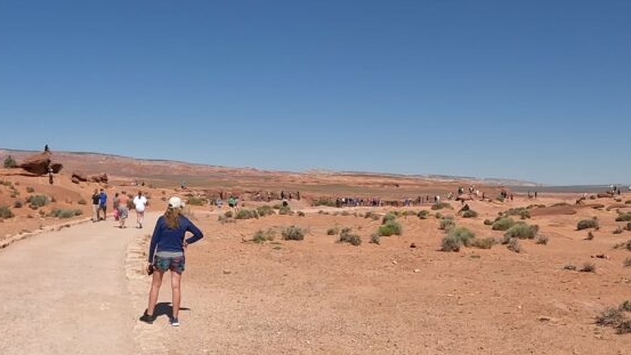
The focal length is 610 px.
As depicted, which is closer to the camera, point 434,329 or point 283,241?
point 434,329

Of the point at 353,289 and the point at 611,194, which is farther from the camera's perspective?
the point at 611,194

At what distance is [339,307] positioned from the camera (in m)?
12.4

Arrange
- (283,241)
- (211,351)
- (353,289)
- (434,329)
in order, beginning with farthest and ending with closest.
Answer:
1. (283,241)
2. (353,289)
3. (434,329)
4. (211,351)

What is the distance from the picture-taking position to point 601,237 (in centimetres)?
2820

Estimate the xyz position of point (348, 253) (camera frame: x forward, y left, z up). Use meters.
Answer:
(21.82, -1.23, -2.70)

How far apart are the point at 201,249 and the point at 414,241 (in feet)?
29.8

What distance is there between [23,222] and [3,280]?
21.6 metres

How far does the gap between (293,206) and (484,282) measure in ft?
153

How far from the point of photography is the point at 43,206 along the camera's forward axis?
43.5 metres

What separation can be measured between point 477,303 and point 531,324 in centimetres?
214

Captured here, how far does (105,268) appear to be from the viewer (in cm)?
1539

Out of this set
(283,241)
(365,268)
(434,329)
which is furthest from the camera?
(283,241)

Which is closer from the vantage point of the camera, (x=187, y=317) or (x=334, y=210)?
(x=187, y=317)

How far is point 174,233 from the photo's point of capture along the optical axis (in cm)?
1038

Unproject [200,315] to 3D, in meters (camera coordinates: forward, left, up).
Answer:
(11.02, 1.93, -2.37)

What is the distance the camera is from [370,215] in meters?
45.3

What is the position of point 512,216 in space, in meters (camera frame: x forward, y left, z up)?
(42.65, -14.15, -2.82)

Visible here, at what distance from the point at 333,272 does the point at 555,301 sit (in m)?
6.54

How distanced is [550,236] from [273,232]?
1301 centimetres

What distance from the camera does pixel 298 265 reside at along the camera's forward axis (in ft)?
61.7

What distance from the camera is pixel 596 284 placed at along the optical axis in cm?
1496

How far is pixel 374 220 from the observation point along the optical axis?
129 ft
